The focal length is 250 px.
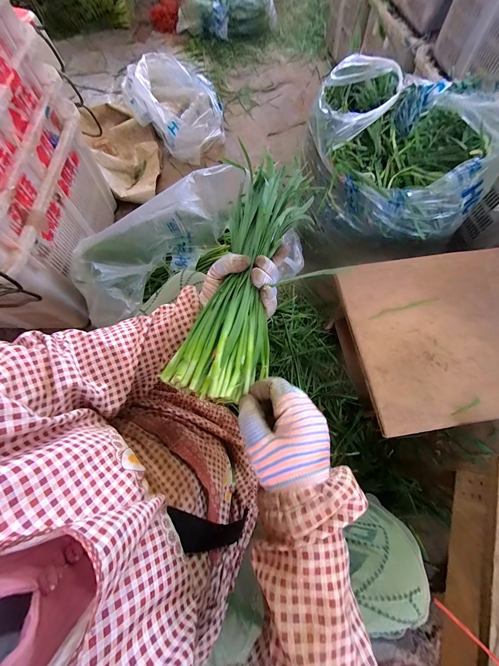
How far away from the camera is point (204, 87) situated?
129.2 cm

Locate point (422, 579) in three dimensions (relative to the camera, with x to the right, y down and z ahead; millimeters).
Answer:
(205, 291, 296)

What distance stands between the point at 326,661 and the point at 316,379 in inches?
21.57

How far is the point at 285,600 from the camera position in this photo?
178 millimetres

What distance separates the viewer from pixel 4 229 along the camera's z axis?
551mm

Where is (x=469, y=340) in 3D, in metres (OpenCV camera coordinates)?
(0.430, 0.015, 0.489)

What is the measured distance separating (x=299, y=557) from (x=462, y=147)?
884 mm

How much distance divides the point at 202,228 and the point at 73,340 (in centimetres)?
50.4

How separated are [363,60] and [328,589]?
1018mm

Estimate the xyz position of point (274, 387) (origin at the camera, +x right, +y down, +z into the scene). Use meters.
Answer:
(0.023, 0.052, 0.237)

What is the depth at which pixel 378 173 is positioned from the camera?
2.084 ft

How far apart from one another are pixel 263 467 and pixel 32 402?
8.48 inches

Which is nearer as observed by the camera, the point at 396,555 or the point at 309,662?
the point at 309,662

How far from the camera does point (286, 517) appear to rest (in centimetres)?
18.9

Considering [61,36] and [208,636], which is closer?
[208,636]

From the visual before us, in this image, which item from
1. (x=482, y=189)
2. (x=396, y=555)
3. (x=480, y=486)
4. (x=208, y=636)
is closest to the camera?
(x=208, y=636)

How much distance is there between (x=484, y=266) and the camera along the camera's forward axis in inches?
21.58

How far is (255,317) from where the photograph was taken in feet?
0.93

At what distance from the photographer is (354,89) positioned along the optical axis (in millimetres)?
676

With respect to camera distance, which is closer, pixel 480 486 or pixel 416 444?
pixel 480 486

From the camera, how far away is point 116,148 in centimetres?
114.5

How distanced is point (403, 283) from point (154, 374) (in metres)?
0.53

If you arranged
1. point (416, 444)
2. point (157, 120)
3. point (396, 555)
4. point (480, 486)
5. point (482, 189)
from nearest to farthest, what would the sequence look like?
1. point (396, 555)
2. point (480, 486)
3. point (482, 189)
4. point (416, 444)
5. point (157, 120)
